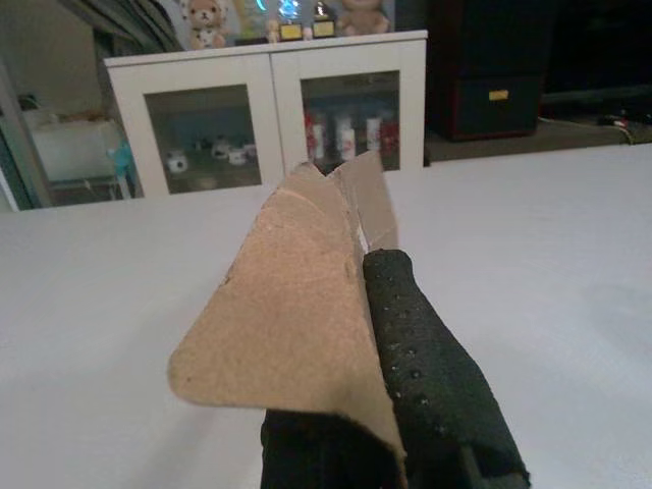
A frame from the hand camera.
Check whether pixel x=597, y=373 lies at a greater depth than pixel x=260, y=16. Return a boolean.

False

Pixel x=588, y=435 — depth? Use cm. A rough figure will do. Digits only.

18

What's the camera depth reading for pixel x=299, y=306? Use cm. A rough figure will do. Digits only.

7

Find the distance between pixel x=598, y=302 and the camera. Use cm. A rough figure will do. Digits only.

26

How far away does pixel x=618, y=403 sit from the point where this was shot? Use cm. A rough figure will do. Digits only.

20

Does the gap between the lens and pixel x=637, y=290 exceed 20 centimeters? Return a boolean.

True

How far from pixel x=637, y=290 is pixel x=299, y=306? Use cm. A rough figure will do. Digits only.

29

